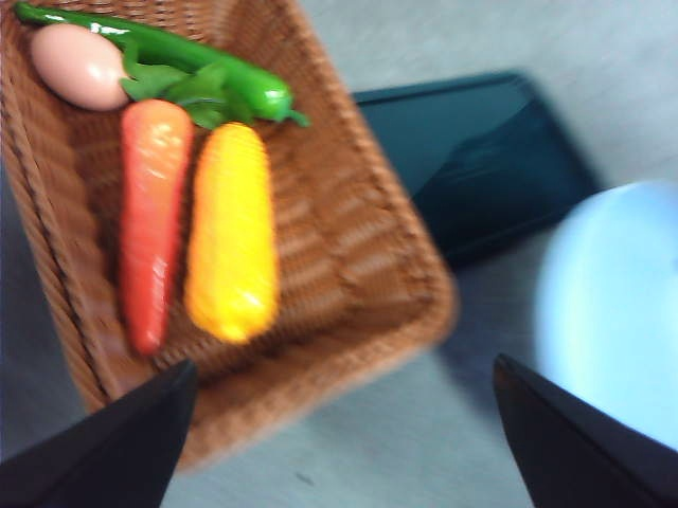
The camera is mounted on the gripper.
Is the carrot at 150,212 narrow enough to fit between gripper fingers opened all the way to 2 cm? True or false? False
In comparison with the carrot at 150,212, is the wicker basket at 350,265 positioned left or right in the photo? right
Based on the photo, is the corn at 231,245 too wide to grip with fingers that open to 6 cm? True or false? False
